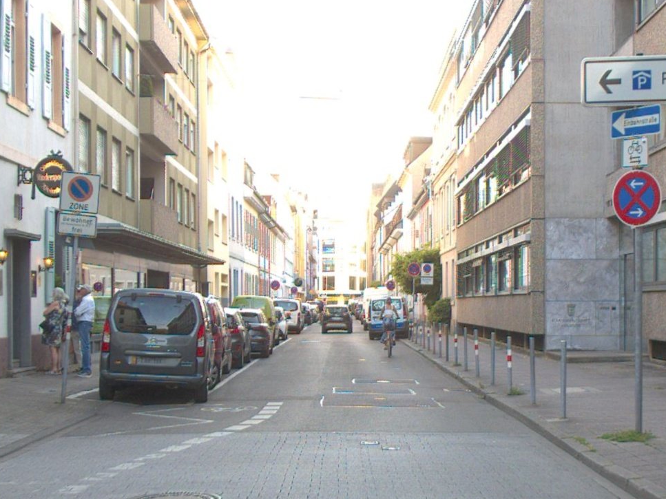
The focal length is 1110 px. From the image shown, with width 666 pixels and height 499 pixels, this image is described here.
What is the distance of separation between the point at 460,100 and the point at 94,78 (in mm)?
24400

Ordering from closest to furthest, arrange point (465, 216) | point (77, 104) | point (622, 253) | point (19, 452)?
point (19, 452), point (77, 104), point (622, 253), point (465, 216)

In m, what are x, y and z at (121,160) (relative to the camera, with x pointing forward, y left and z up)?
(32.19, 6.01, 2.41)

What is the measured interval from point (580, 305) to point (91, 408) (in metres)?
16.9

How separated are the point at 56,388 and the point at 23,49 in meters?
7.03

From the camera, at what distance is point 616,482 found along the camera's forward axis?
9742 millimetres

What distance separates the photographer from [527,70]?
31652 mm

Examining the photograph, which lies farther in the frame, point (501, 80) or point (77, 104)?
point (501, 80)

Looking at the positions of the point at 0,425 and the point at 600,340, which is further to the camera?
the point at 600,340

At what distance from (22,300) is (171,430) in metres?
9.20

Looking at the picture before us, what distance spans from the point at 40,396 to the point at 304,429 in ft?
19.1

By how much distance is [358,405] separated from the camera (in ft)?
57.1

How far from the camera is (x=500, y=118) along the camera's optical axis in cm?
3698

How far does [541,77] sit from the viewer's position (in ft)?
101

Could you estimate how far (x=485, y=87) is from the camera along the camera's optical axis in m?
41.4

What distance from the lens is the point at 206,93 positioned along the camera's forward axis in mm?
48832

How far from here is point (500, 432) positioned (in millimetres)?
13781

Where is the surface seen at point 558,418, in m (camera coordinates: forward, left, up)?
(14.33, -2.95, -2.10)

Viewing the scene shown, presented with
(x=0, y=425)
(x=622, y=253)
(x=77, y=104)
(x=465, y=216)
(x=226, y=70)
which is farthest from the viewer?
(x=226, y=70)

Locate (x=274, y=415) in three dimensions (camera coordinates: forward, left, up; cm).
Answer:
(1573, 83, -224)

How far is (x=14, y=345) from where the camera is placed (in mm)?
21312

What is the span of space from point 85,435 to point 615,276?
1973cm

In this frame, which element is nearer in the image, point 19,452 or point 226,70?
point 19,452
